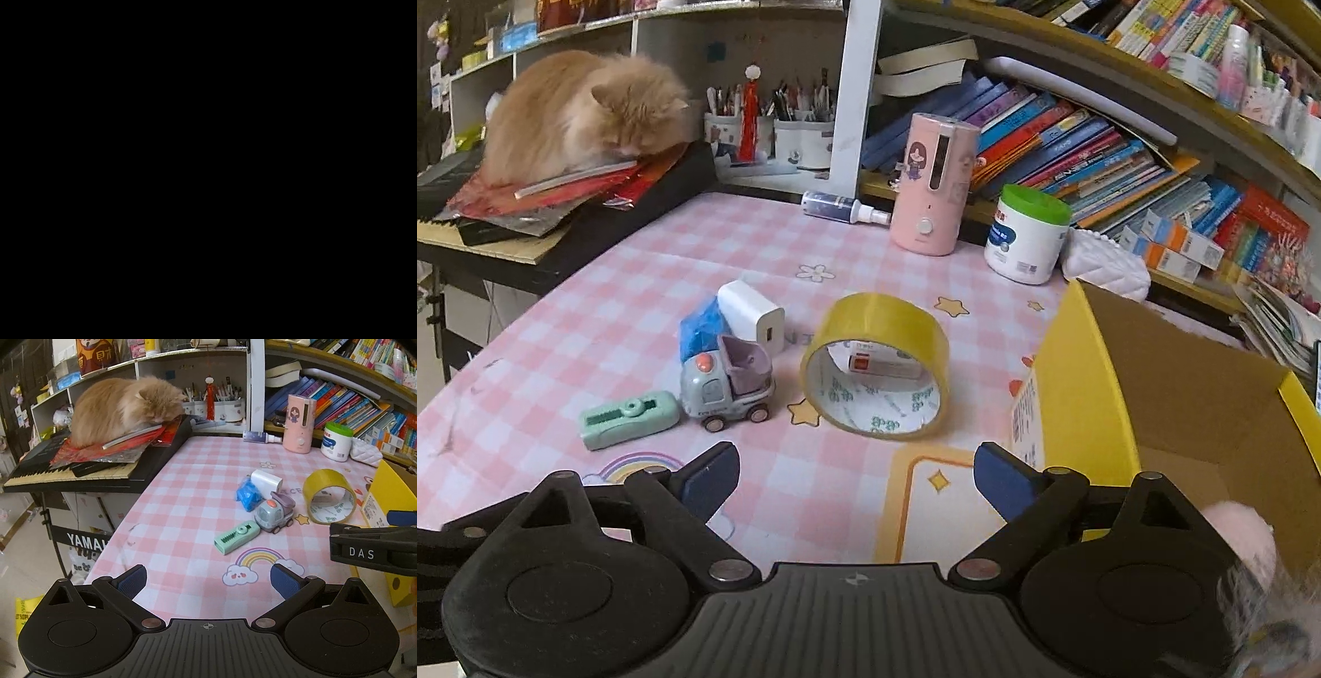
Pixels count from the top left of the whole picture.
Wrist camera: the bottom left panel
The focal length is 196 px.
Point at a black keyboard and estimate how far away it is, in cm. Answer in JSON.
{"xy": [43, 477], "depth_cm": 47.6}
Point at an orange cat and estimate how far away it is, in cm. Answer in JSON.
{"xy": [122, 408], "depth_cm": 42.9}
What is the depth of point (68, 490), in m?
0.456
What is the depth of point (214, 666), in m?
0.041
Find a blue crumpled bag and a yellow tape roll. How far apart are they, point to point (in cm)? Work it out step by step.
Blue crumpled bag: at (247, 494), depth: about 30.6 cm
Yellow tape roll: at (329, 496), depth: about 31.9 cm
Difference in the image plane: about 16.6 cm
Depth difference = 31.9 - 30.6 = 1.3 cm
Total distance = sqrt(difference in the image plane^2 + depth difference^2) = sqrt(16.6^2 + 1.3^2) = 16.7 cm
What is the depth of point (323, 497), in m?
0.319
